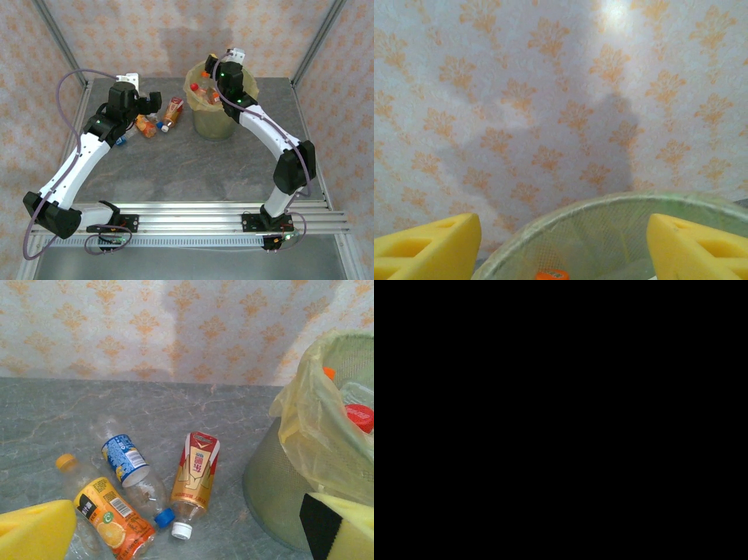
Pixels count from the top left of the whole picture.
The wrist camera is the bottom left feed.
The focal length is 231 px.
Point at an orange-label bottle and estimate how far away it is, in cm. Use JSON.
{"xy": [111, 519], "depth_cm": 32.9}
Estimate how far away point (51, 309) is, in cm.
42.3
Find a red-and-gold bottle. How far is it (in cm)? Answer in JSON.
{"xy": [196, 475], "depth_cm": 38.3}
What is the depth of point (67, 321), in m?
0.444
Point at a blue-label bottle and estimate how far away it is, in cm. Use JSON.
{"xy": [125, 458], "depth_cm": 38.9}
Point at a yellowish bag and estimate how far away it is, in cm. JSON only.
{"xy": [309, 432], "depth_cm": 22.4}
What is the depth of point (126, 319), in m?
0.455
